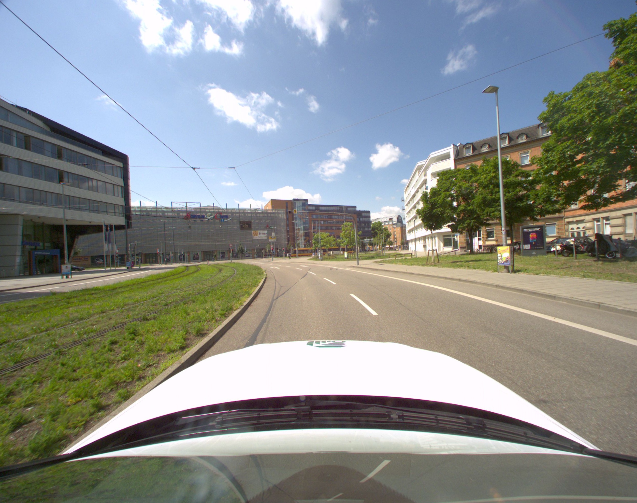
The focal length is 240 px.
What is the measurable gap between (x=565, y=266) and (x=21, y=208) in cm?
5627

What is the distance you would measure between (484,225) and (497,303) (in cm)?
3120

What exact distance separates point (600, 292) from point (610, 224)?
34.0 m

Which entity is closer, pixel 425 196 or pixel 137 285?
pixel 137 285

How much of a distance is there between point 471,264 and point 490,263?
1.26 meters

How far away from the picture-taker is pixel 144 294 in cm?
1043

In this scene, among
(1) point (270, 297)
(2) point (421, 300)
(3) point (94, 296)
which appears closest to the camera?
(2) point (421, 300)

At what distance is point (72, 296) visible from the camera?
10.9 metres

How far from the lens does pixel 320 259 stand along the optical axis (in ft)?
137

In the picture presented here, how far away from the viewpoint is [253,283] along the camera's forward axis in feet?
38.1

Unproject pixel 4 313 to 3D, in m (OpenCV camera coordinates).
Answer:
(-10.37, 2.03, 7.76)

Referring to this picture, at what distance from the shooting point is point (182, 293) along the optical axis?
1021 centimetres

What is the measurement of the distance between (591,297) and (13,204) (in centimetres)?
5412

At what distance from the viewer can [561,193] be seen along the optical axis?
1346 cm

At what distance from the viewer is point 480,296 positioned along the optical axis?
7.34 metres

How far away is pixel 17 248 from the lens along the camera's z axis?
31.8 meters

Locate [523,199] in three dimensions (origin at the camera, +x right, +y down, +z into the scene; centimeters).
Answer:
(1715, -427, 2037)

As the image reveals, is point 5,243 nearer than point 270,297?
No

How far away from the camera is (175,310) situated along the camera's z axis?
655 cm

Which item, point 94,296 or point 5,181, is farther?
point 5,181

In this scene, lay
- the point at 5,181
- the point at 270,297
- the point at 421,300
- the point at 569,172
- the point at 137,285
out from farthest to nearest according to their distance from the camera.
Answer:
the point at 5,181 → the point at 137,285 → the point at 569,172 → the point at 270,297 → the point at 421,300

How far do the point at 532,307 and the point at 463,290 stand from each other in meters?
2.65

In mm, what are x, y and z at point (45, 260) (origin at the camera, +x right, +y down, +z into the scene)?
(-46117, 1794, 39599)
